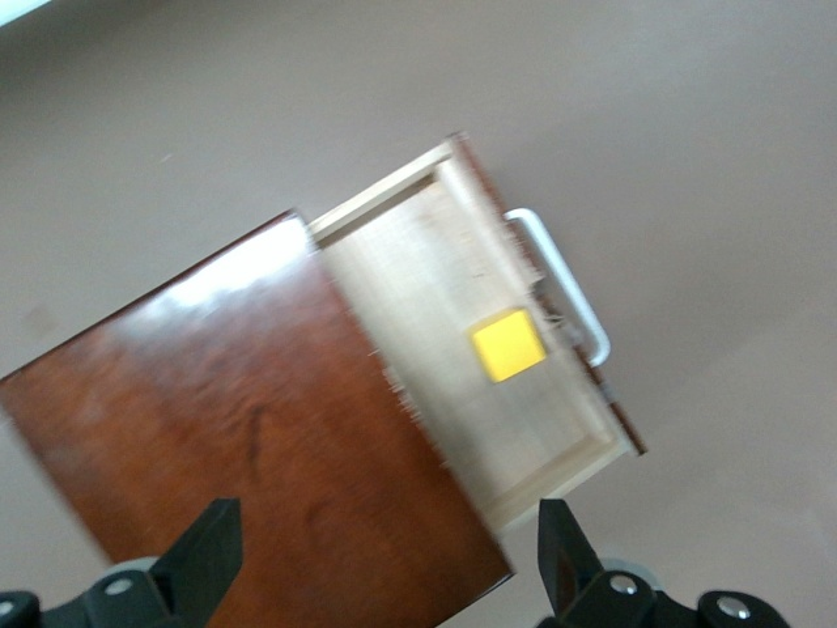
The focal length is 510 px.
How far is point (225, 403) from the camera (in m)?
0.38
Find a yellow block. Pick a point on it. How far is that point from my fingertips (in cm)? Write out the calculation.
Where the fingertips would meet: pixel (390, 511), depth ≈ 16.4 cm
Yellow block: pixel (506, 343), depth ≈ 45.7 cm
Forward = object depth - fingertip depth = 45.7 - 16.4 = 29.3 cm
Right of the fingertips ≈ 8.6 cm
Down from the fingertips ≈ -4.1 cm
Straight-line distance = √(forward² + right² + down²) = √(29.3² + 8.6² + (-4.1)²) = 30.8 cm
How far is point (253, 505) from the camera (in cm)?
38.8
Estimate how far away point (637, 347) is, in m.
0.63
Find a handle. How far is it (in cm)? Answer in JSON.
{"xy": [525, 216], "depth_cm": 46.5}
